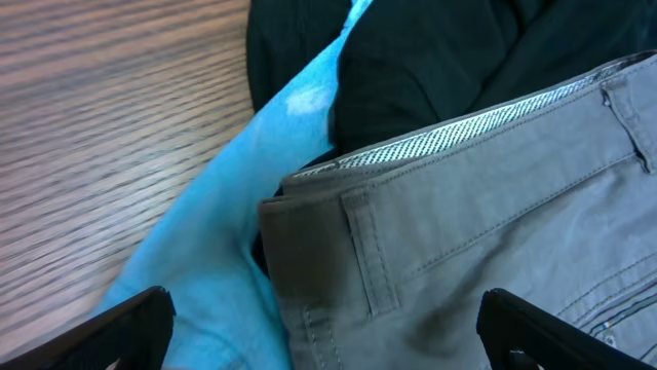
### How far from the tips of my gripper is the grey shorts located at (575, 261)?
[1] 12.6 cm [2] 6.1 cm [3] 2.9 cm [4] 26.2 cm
[1]

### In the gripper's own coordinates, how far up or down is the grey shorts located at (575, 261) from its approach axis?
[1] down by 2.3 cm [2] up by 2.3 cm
[1]

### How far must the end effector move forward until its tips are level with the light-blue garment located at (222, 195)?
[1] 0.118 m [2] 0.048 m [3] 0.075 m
[2]

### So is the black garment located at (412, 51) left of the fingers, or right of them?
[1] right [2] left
[1]

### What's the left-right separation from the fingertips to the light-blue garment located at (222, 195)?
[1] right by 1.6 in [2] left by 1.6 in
[2]

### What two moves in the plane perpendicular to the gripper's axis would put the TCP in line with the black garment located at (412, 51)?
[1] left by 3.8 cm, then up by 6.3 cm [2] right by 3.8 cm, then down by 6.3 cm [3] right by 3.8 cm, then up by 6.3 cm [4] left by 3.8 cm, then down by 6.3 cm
[3]

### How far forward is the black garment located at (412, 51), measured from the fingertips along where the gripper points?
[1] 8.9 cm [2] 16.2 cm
[1]

